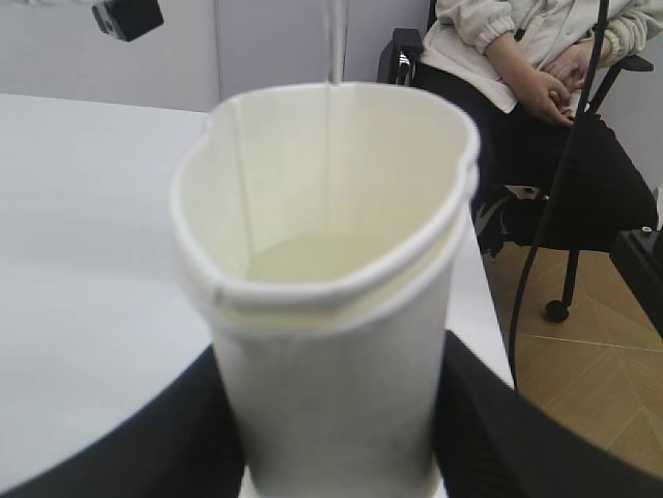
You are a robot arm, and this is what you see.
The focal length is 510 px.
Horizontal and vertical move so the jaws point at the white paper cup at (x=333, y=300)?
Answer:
left: 2 millimeters, up: 38 millimeters
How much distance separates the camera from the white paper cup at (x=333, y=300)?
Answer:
approximately 71 millimeters
